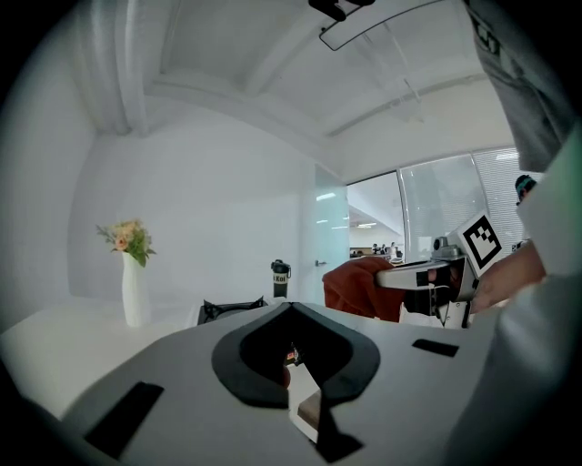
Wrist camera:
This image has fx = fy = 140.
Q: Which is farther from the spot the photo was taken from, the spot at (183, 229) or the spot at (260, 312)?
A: The spot at (183, 229).
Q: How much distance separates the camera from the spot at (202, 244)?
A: About 38.7 inches.
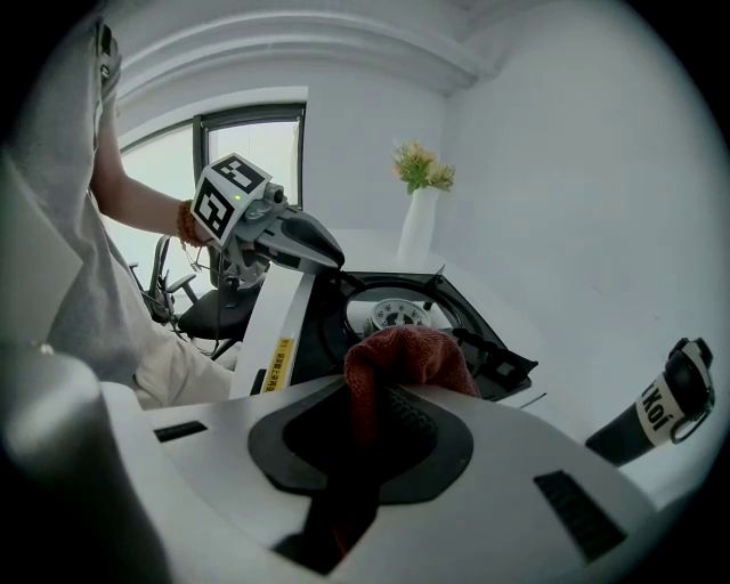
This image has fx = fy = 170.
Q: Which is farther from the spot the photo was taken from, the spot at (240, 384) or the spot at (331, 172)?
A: The spot at (331, 172).
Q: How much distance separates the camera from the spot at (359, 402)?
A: About 3.5 inches.
